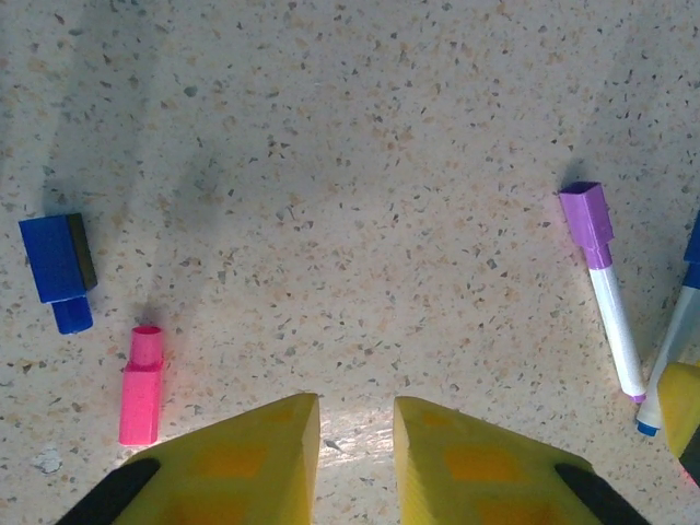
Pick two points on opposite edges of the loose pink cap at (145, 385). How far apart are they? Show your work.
Physical size ≈ 1.1 cm
Edges: (123, 384), (161, 387)
Size in the image = √((161 - 123)² + (387 - 384)²) = 38 px
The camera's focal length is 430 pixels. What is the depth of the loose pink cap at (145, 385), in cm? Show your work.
Depth = focal length · physical size / size in the image = 430 · 1.1 / 38 = 12.4 cm
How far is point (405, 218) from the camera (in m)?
0.152
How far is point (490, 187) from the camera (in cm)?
15.9
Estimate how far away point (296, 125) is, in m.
0.136
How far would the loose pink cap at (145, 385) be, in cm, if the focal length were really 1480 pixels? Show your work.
Depth = focal length · physical size / size in the image = 1480 · 1.1 / 38 = 42.8 cm
